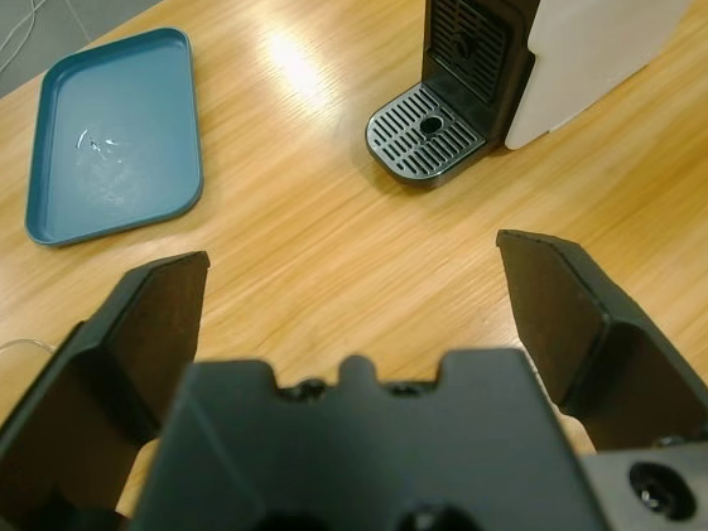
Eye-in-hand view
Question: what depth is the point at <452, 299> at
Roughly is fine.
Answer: I'd estimate 28 cm.

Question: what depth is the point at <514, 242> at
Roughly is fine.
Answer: I'd estimate 11 cm.

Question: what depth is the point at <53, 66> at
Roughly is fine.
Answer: I'd estimate 42 cm.

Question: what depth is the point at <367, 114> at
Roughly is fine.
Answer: I'd estimate 36 cm.

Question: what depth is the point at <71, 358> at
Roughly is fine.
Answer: I'd estimate 7 cm.

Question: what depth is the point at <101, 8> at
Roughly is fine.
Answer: I'd estimate 174 cm.

